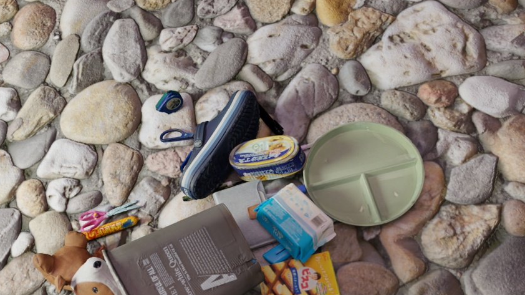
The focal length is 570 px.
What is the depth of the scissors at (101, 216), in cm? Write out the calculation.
Opposite edges: (79, 229), (139, 201)
Real span across the view ~ 13.9 cm
Span in pixels = sqrt((139 - 79)**2 + (229 - 201)**2) = 66 px
Depth = focal length * real span / span in pixels = 570 * 13.9 / 66 = 120.0 cm
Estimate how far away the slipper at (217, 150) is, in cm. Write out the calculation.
Opposite edges: (253, 93), (183, 193)
Real span across the view ~ 25.1 cm
Span in pixels = sqrt((253 - 183)**2 + (193 - 93)**2) = 122 px
Depth = focal length * real span / span in pixels = 570 * 25.1 / 122 = 117.3 cm
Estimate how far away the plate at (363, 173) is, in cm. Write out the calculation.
Opposite edges: (302, 173), (424, 173)
Real span across the view ~ 23.6 cm
Span in pixels = 424 - 302 = 122 px
Depth = focal length * real span / span in pixels = 570 * 23.6 / 122 = 110.3 cm
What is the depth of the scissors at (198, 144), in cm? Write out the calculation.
Opposite edges: (213, 126), (180, 171)
Real span across the view ~ 12.1 cm
Span in pixels = sqrt((213 - 180)**2 + (171 - 126)**2) = 56 px
Depth = focal length * real span / span in pixels = 570 * 12.1 / 56 = 123.2 cm
